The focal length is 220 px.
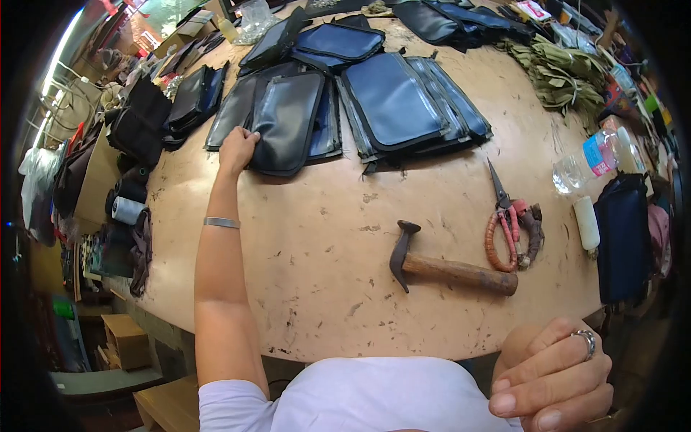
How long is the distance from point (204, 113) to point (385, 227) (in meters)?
0.53

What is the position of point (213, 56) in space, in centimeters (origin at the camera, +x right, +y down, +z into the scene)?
(-52.7, -62.5, 54.8)

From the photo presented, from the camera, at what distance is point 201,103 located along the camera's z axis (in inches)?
16.54

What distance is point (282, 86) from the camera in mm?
376

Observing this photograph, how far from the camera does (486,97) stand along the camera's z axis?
335 mm

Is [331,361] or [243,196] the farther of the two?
[243,196]

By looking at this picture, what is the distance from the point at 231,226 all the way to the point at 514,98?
58.3 centimetres

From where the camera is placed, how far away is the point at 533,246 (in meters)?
0.26

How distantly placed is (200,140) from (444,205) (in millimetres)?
549

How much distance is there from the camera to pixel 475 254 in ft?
0.94

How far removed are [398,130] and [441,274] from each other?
21.9 cm

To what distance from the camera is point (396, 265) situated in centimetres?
28.3

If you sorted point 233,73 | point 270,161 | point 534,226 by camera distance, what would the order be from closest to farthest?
point 534,226 < point 270,161 < point 233,73

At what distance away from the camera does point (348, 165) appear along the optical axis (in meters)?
0.34

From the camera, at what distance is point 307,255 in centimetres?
32.6

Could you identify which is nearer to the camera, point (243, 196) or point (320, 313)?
point (320, 313)

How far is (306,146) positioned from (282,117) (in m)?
0.09

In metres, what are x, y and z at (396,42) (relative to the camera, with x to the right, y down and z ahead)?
(0.111, -0.422, 0.397)

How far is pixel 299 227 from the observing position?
33.7 centimetres

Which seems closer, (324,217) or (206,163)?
(324,217)

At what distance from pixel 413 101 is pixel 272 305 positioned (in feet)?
1.29

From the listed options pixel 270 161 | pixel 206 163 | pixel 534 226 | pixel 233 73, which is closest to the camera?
pixel 534 226

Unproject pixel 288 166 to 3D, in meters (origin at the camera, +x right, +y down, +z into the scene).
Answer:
(-0.104, -0.088, 0.353)
